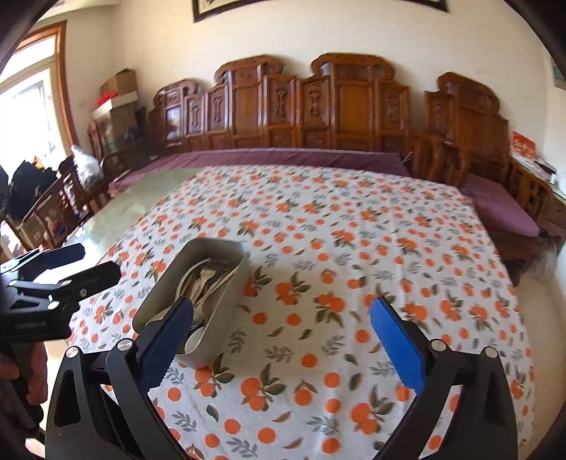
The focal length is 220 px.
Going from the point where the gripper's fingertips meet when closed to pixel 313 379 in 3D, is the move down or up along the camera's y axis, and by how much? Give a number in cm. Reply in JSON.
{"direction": "down", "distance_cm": 13.7}

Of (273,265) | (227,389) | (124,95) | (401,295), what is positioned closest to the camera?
(227,389)

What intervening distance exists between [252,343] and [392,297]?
226mm

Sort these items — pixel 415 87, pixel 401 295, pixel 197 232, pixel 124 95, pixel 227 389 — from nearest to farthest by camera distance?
pixel 227 389
pixel 401 295
pixel 197 232
pixel 415 87
pixel 124 95

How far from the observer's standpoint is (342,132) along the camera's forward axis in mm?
1178

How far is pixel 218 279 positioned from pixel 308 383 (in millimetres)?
226

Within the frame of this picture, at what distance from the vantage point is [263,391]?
219 millimetres

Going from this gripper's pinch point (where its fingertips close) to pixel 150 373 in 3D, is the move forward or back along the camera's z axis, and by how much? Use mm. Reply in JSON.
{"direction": "back", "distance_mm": 66}

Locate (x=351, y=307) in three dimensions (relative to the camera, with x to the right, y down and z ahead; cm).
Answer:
(10.5, 10.3, 30.5)

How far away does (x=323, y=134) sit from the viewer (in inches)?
48.13

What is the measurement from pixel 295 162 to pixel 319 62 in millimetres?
711

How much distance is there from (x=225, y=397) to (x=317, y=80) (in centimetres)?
149.6

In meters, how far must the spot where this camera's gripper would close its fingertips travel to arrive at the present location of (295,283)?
0.226

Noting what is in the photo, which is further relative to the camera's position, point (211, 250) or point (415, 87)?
point (415, 87)

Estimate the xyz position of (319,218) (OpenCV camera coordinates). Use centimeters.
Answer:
(8.6, -4.6, 48.8)

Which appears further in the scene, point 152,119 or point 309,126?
point 152,119

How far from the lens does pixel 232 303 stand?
306 millimetres

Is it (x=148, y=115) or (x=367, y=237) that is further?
(x=148, y=115)

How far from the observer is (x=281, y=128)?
1287mm

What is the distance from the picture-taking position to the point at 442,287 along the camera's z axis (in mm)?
302

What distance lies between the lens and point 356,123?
1129 millimetres

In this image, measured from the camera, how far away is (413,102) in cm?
96.8

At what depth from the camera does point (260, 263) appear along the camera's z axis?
394mm

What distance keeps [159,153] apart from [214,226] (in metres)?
1.708

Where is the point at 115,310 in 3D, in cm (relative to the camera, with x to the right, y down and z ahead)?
(-32.6, 13.9, 31.7)

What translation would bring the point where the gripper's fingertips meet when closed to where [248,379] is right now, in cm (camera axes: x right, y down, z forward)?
(-4.3, 14.1, 10.4)

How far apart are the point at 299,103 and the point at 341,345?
135.3 centimetres
